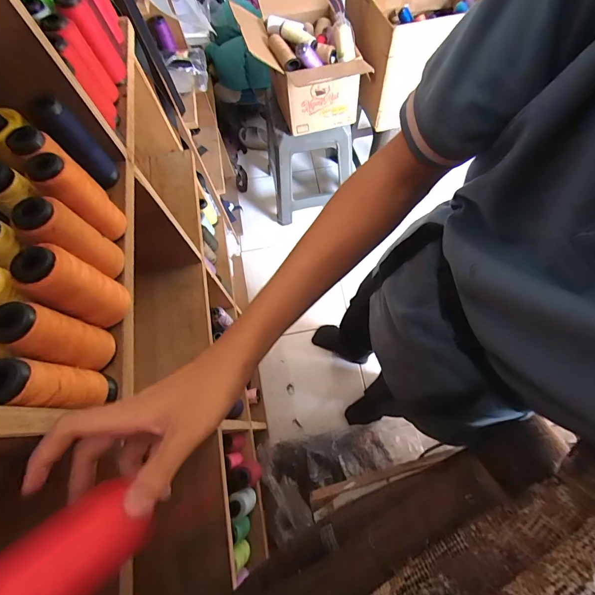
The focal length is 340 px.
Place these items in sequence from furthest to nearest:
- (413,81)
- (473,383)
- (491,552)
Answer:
1. (413,81)
2. (473,383)
3. (491,552)

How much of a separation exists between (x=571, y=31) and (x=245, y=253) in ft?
4.489

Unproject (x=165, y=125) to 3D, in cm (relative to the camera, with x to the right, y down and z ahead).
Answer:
(-31.3, -41.8, 81.6)

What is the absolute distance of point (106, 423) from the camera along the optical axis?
25.1 cm

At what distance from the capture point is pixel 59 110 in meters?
0.356

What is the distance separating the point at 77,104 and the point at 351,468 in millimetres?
1039

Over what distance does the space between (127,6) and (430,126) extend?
0.657 meters

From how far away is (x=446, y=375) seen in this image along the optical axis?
37.9 centimetres

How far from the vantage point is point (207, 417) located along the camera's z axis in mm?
257

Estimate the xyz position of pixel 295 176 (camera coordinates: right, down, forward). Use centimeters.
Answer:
(-0.1, -60.9, 166.2)

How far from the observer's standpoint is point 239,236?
1.479m

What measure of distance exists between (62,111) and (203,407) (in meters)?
0.339

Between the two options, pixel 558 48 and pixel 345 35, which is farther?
pixel 345 35

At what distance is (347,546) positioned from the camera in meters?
0.373

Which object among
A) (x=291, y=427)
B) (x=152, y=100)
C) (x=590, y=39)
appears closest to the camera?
(x=590, y=39)

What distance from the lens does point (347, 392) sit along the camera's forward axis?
1.293 metres

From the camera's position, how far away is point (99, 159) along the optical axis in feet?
1.386

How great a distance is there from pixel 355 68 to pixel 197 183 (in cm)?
55.3

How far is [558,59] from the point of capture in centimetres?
17.6

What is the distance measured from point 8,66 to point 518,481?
67.8 centimetres

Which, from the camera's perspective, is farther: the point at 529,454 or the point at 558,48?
the point at 529,454

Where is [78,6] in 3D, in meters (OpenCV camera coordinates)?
(-0.269, -0.361, 0.413)

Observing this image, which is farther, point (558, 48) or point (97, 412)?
point (97, 412)
